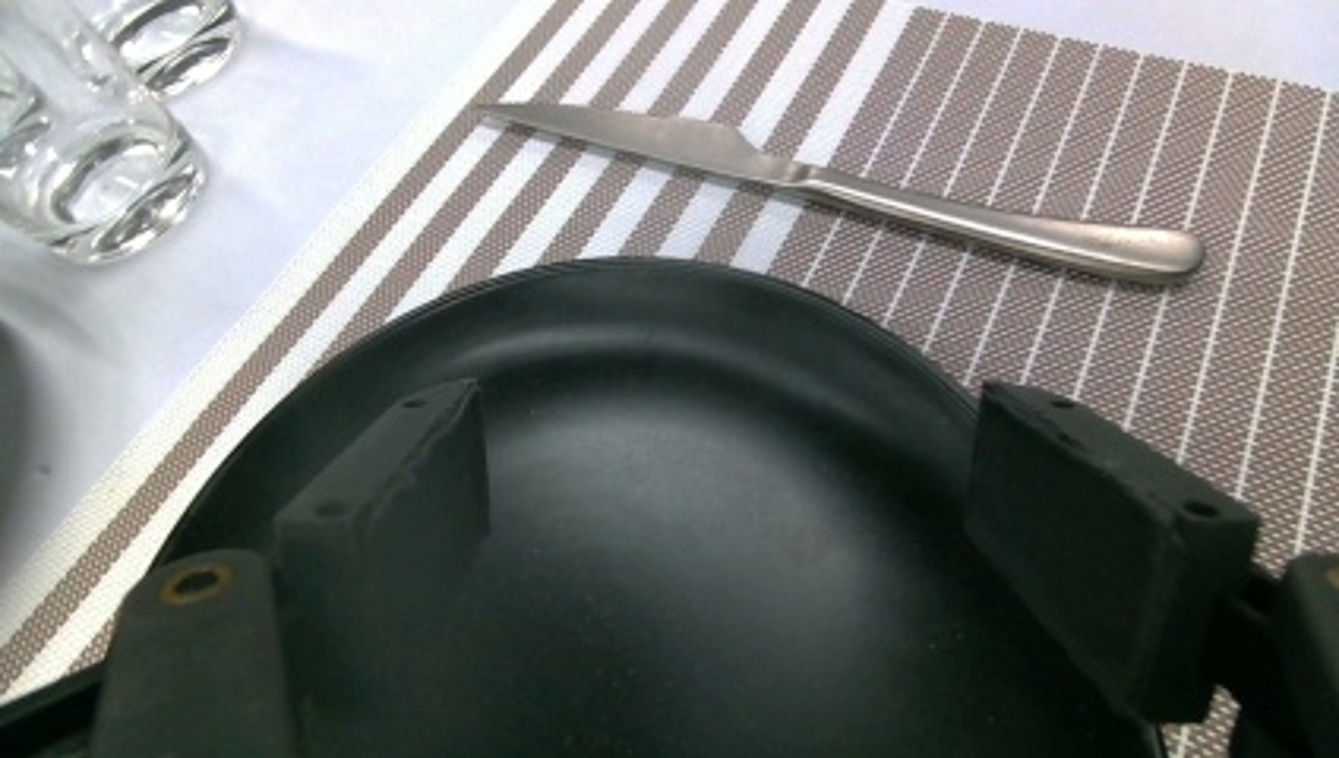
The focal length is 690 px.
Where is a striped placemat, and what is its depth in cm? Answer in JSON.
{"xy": [1012, 108], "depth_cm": 22.0}
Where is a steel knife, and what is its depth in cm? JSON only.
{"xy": [854, 194], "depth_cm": 20.8}
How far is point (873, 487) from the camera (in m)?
0.158
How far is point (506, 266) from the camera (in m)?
0.220
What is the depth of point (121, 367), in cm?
22.4
